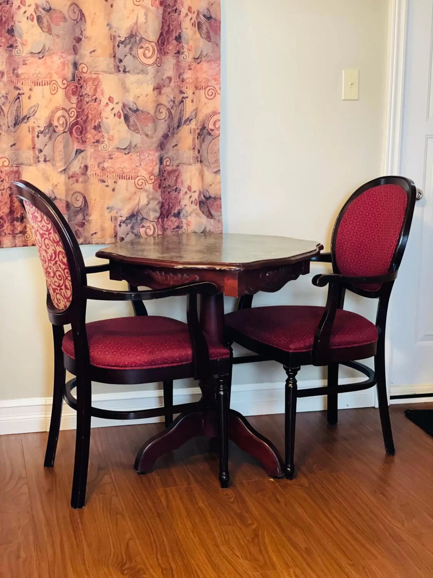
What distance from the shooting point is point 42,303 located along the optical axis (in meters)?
2.37

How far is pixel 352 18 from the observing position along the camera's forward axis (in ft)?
8.05

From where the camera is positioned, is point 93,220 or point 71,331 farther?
point 93,220

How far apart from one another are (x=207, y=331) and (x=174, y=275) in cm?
34

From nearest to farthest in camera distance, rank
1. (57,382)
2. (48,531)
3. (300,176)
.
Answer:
(48,531) < (57,382) < (300,176)

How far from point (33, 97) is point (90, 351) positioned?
102cm

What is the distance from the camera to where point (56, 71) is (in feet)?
7.19

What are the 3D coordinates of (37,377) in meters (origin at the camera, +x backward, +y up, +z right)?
(-2.41, -0.36, -0.73)

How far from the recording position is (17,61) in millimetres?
2170

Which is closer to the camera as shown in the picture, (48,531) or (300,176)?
(48,531)

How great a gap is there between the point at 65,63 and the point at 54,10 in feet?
0.61

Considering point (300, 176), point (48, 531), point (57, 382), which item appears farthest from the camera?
point (300, 176)

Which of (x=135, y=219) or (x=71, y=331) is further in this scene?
(x=135, y=219)

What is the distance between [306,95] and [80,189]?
1.01m

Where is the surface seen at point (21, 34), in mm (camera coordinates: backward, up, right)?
(-2154, 918, -705)

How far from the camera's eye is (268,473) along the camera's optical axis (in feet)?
6.56

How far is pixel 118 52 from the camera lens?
224cm

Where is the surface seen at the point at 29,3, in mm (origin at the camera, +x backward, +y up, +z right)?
(-2139, 1025, -672)

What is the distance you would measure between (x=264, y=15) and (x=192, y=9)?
0.99 feet

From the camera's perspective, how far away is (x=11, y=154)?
2.21 m

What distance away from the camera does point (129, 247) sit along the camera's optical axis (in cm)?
207

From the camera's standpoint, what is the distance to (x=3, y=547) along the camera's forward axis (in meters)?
1.61

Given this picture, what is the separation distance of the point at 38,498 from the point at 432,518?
120cm
